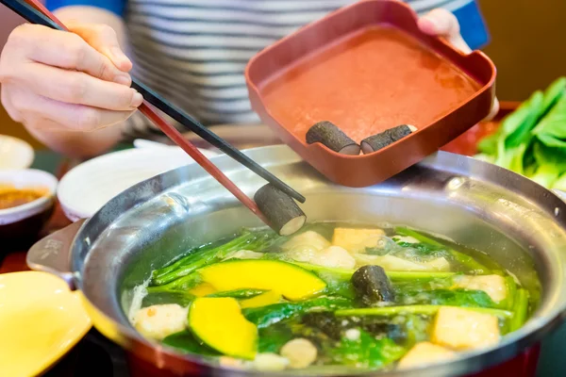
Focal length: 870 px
(1) Tell which of the dark food piece on tray @ (386, 138) and the yellow pumpkin slice @ (263, 277) is physically bigger. Answer in a sentence.
Solution: Of the yellow pumpkin slice @ (263, 277) and the dark food piece on tray @ (386, 138), the one you would call bigger is the yellow pumpkin slice.
(2) Would you say the white plate @ (114, 176) or the yellow pumpkin slice @ (263, 277) is farther from the camera? Answer in a sentence.
Solution: Out of the white plate @ (114, 176) and the yellow pumpkin slice @ (263, 277), the one further from the camera is the white plate.
(3) Compute the norm of the vector from the dark food piece on tray @ (386, 138) to the yellow pumpkin slice @ (263, 277). Answer in inches. Answer in a sentence.
Solution: A string stretched from the dark food piece on tray @ (386, 138) to the yellow pumpkin slice @ (263, 277) would measure 4.6 inches.
(4) From the camera, how far is the dark food piece on tray @ (386, 138)? Answer in inches. Answer in a sentence.
Solution: The depth of the dark food piece on tray @ (386, 138) is 21.4 inches.
(5) Camera distance of the black chopstick @ (211, 139)? Answer in inches. Answer in a sentence.
Solution: The z-distance from the camera to the black chopstick @ (211, 139) is 20.7 inches.
